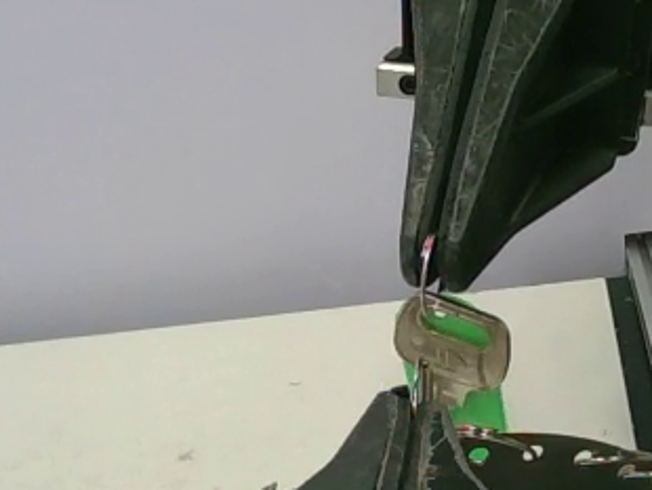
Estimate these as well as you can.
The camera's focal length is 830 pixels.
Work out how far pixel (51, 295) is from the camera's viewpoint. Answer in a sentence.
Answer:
Pixel (51, 295) sits 85.4 centimeters from the camera.
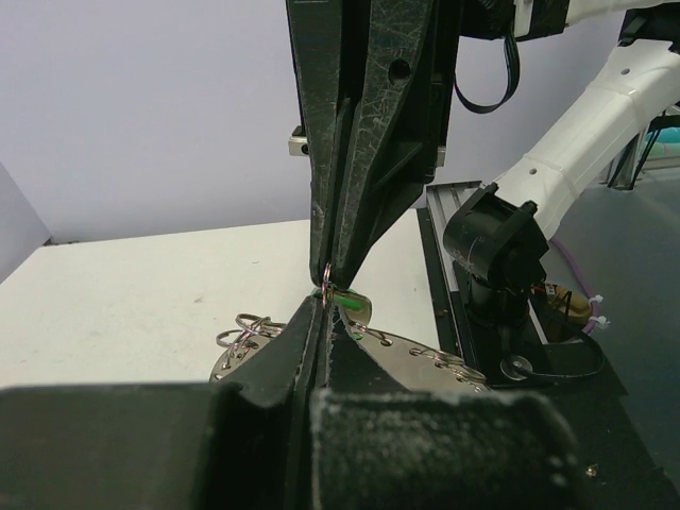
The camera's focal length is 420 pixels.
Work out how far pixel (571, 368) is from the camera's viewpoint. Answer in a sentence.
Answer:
Pixel (571, 368) sits 41.0 centimeters from the camera.
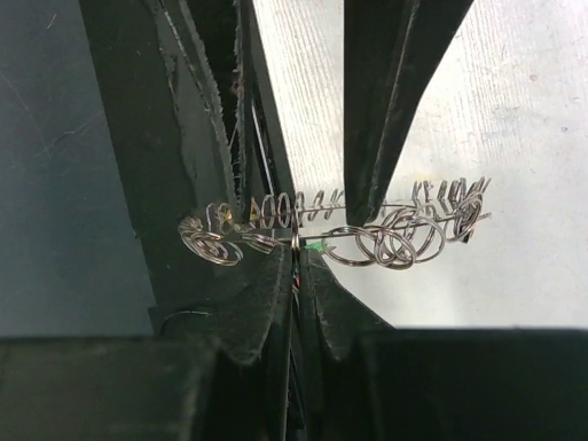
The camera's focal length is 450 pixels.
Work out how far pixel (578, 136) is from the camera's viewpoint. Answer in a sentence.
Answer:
Pixel (578, 136) sits 31.2 centimeters from the camera.
